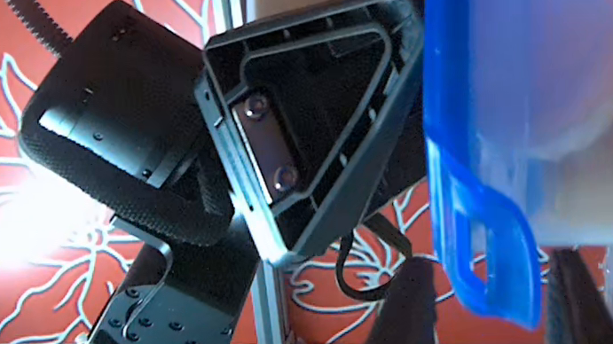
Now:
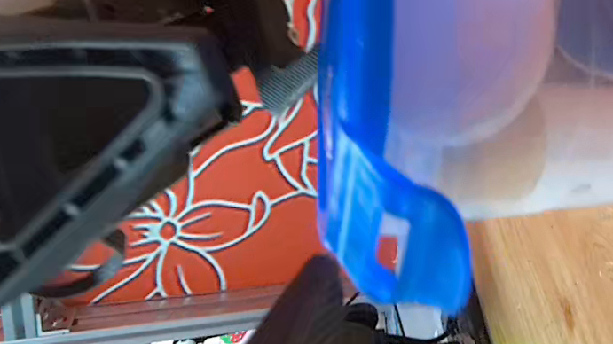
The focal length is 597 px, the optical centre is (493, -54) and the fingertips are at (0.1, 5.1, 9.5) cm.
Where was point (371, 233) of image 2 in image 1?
[466, 244]
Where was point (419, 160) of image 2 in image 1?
[502, 171]
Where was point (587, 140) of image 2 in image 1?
out of view
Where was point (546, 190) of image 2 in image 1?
out of view
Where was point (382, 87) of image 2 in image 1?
[463, 101]
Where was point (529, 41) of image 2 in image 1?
[611, 56]
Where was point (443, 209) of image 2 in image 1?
[520, 222]
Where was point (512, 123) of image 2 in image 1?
[599, 140]
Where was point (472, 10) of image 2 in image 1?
[556, 28]
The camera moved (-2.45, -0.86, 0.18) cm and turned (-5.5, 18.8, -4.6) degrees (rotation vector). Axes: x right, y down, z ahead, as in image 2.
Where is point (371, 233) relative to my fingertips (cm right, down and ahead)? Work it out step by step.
Match in image 1: (466, 244)
Lens distortion: small
Corrected for the turn = (466, 244) rotated by (5.5, -18.8, 4.6) degrees = (242, 184)
Parallax in x = 242 - 371 = -129 px
Pixels from centre = 242 - 493 = -251 px
Depth = (focal length * move right - pixels from centre * move ahead) / parallax = (597 * (-2.45) - (-251) * 0.18) / (-129) = (-1462.65 - (-45.18)) / (-129) = -1417.47 / (-129) = 11.0 cm
Right of the camera ≈ -2.2 cm
Down from the camera ≈ 4.9 cm
From the fingertips = (right, down, depth) - fingertips = (-2.2, 4.9, 11.0) - (0.1, 5.1, 9.5) = (-2.3, -0.2, 1.5) cm
Between the fingers? maybe
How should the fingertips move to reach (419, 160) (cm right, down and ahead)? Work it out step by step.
Match in image 1: (502, 171)
Lens distortion: small
Corrected for the turn = (502, 171) rotated by (5.5, -18.8, 4.6) degrees = (286, 110)
Parallax in x = 286 - 419 = -133 px
Pixels from centre = 286 - 493 = -207 px
Depth = (focal length * move right - pixels from centre * move ahead) / parallax = (597 * (-2.45) - (-207) * 0.18) / (-133) = (-1462.65 - (-37.26)) / (-133) = -1425.39 / (-133) = 10.7 cm
Right of the camera ≈ -1.3 cm
Down from the camera ≈ 3.6 cm
From the fingertips = (right, down, depth) - fingertips = (-1.3, 3.6, 10.7) - (0.1, 5.1, 9.5) = (-1.4, -1.5, 1.2) cm
Between the fingers? no
